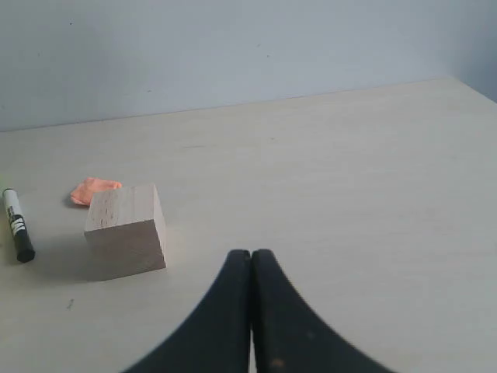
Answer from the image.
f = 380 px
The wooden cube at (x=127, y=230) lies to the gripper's left.
